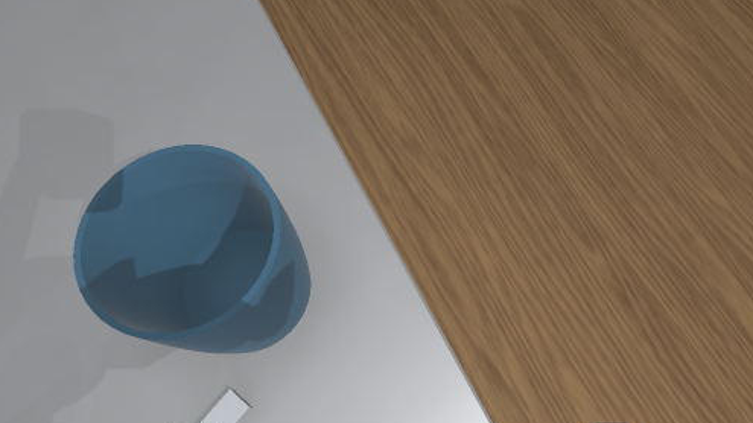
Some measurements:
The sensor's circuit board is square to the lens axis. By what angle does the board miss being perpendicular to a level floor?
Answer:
67°.
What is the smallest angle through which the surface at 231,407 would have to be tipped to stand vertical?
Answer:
89°.
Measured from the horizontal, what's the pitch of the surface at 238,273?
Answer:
0°.
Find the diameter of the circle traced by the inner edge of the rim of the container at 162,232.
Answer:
8 centimeters.
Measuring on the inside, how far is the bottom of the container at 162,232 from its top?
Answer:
9 centimeters.
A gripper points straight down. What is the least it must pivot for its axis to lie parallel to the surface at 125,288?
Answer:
2°.
